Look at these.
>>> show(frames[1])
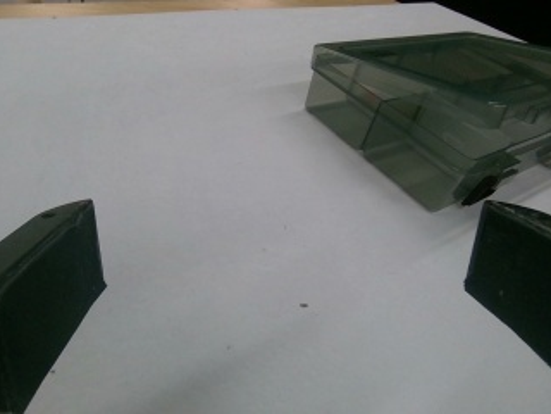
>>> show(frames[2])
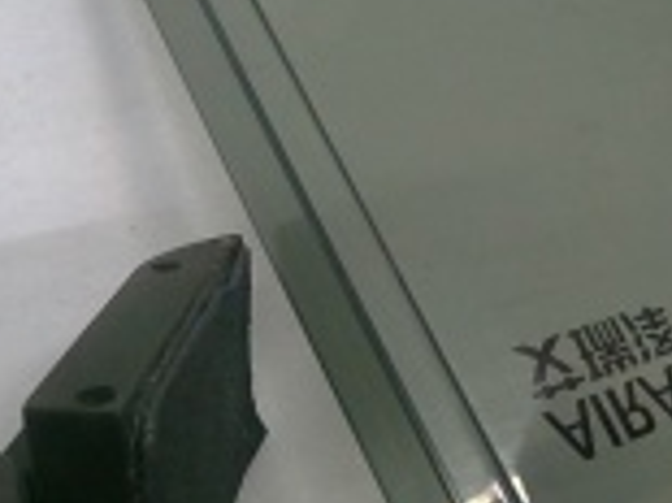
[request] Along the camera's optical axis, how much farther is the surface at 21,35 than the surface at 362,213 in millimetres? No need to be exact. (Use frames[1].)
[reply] About 70 millimetres
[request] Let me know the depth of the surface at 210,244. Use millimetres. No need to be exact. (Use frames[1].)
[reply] About 180 millimetres
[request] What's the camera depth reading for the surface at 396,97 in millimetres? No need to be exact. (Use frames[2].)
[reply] About 132 millimetres
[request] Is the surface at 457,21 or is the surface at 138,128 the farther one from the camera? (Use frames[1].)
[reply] The surface at 457,21
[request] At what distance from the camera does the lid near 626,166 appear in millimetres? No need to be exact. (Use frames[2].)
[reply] About 144 millimetres
